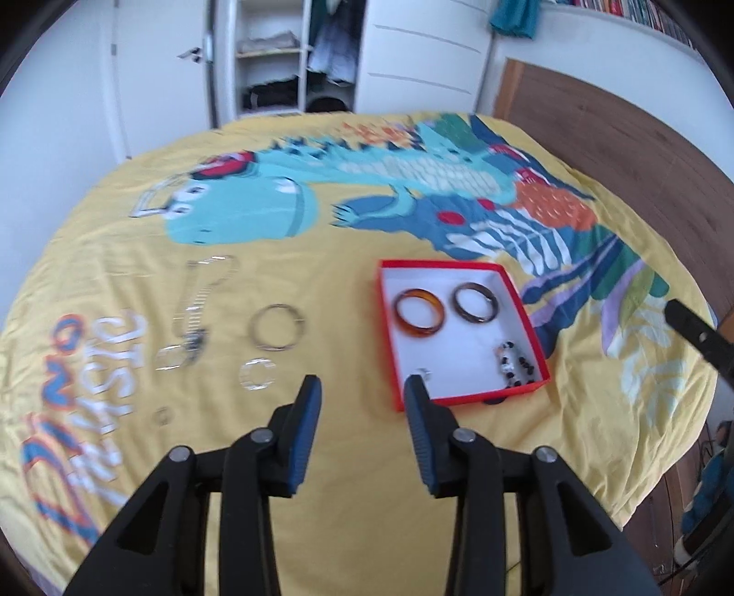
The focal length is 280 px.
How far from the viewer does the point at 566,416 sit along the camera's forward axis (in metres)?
0.291

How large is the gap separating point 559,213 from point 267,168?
74.3 cm

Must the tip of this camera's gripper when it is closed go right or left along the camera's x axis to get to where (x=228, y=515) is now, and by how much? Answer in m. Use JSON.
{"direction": "left", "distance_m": 0.031}

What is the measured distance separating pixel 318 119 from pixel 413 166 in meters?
0.544

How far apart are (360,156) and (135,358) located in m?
0.711

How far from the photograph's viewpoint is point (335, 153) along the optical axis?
0.701 meters

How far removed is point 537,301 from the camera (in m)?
0.419

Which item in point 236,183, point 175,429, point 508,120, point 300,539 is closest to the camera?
point 300,539

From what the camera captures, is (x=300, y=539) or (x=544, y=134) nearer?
(x=300, y=539)

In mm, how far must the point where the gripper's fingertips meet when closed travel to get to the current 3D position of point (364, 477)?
177

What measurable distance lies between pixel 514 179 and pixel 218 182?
80.6cm

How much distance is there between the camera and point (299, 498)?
0.736ft

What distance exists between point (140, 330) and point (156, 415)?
5.43 inches

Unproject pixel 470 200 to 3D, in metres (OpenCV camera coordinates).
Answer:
(0.253, -0.256, 0.596)

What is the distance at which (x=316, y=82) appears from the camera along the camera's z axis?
1163mm

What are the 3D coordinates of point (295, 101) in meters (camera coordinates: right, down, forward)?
(-0.375, -1.152, 1.218)

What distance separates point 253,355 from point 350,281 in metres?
0.171

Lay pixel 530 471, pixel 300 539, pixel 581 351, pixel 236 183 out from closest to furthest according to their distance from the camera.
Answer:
pixel 530 471
pixel 300 539
pixel 581 351
pixel 236 183

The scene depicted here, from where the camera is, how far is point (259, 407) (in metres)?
0.283

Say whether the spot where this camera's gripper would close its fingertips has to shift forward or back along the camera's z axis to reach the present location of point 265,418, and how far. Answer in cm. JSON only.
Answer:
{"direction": "forward", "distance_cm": 14.4}

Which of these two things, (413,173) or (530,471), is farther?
(413,173)

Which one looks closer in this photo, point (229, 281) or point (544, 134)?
point (229, 281)

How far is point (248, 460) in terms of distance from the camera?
0.214 feet

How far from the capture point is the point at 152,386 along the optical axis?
271mm

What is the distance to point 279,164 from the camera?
24.70 inches

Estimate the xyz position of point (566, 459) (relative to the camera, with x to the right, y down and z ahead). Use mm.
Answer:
(267, 198, 259)

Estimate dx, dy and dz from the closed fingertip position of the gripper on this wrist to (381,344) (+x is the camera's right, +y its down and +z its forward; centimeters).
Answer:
(2.3, 0.9, 21.8)
